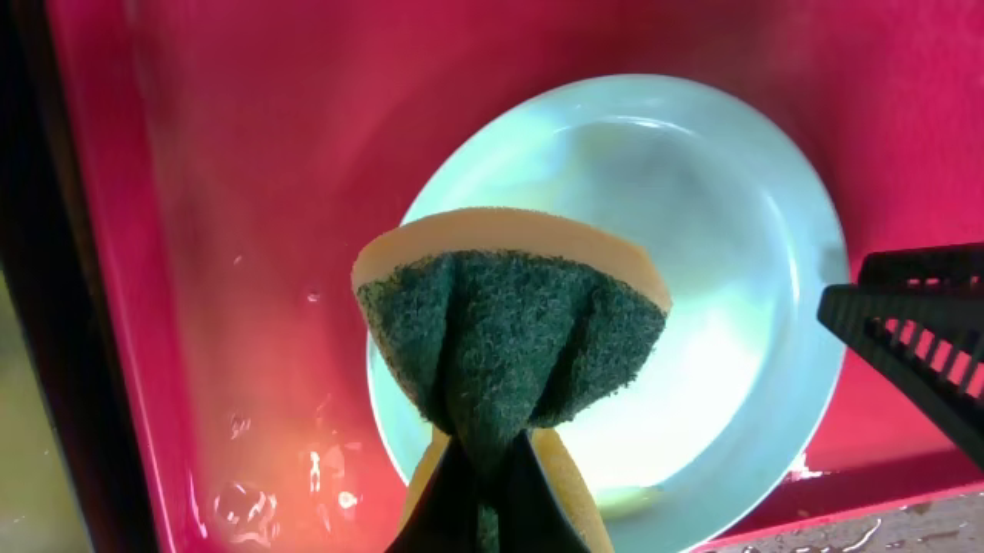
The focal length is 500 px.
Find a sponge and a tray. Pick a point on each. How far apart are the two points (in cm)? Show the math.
Sponge: at (514, 301), depth ≈ 7.8 cm
Tray: at (271, 122), depth ≈ 16.4 cm
Offset in the image plane ≈ 9.4 cm
Depth offset = 16.4 - 7.8 = 8.6 cm
Straight-line distance = √(offset in the image plane² + depth offset²) = √(9.4² + 8.6²) = 12.7 cm
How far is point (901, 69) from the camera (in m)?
0.209
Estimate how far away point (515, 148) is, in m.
0.176
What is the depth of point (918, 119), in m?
0.214
